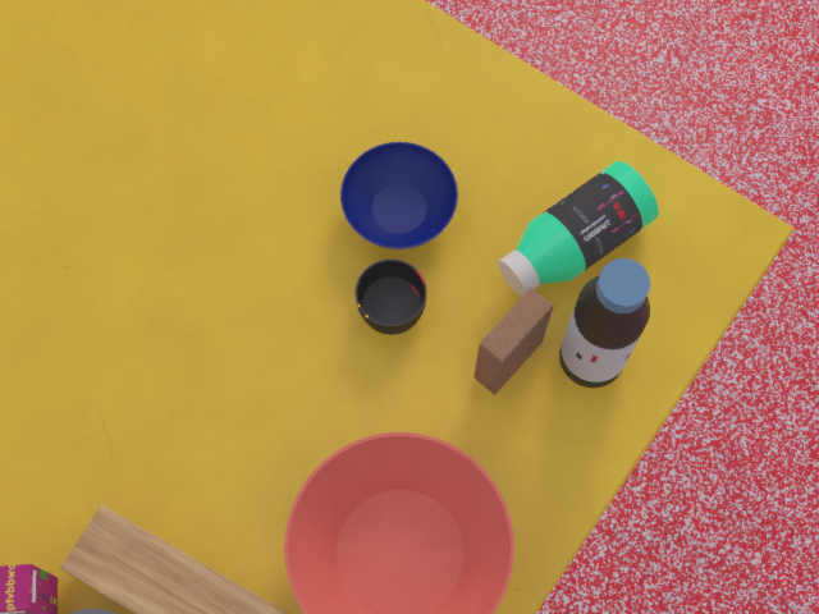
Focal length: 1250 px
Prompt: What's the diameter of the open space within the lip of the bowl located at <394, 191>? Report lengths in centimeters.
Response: 8.0

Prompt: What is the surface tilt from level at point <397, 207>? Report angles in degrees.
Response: 0

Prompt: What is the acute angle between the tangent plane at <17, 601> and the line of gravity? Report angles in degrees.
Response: 89

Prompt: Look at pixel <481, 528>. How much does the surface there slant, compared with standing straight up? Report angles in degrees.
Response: 39

